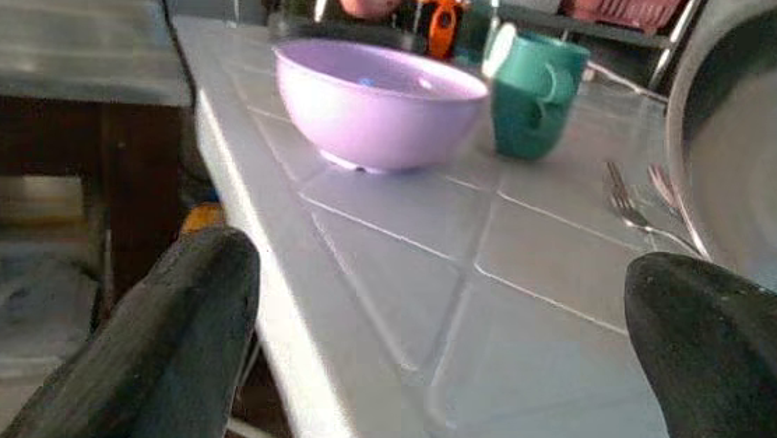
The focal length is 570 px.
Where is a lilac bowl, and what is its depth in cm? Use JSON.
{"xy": [380, 109], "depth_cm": 32.6}
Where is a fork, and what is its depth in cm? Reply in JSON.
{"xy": [619, 198], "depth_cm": 43.6}
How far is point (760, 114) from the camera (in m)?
0.221
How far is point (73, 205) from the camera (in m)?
0.947
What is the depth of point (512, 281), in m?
0.292
